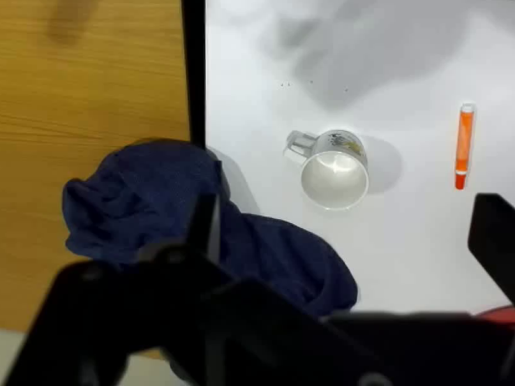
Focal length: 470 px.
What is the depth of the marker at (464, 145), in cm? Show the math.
True size ~ 13.0 cm
Endpoints: (460, 190), (468, 103)
Apparent size = sqrt((468 - 460)**2 + (190 - 103)**2) = 87 px
Depth = focal length * true size / apparent size = 470 * 13.0 / 87 = 70.2 cm
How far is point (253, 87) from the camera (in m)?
0.696
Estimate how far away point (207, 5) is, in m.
0.653
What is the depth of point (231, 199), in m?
0.803
